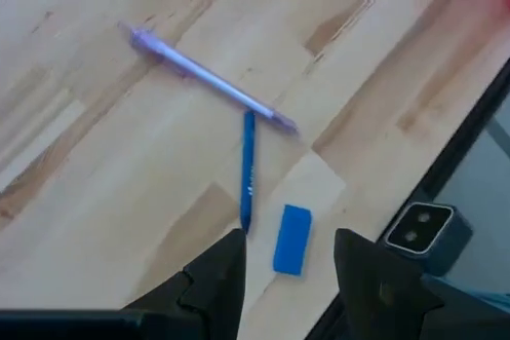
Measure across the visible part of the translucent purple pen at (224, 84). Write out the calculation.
Actual size ≈ 13.9 cm
Opposite edges: (120, 26), (294, 124)
Apparent size = √((294 − 120)² + (124 − 26)²) = 200 px
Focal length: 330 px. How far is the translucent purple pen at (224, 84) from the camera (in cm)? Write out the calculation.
Distance = focal length × actual size ÷ apparent size = 330 × 13.9 ÷ 200 = 22.9 cm
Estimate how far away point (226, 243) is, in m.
0.092
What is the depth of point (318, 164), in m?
0.261
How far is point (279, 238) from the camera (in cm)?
25.1
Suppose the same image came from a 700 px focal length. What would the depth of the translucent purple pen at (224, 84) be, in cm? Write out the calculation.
Distance = focal length × actual size ÷ apparent size = 700 × 13.9 ÷ 200 = 48.6 cm
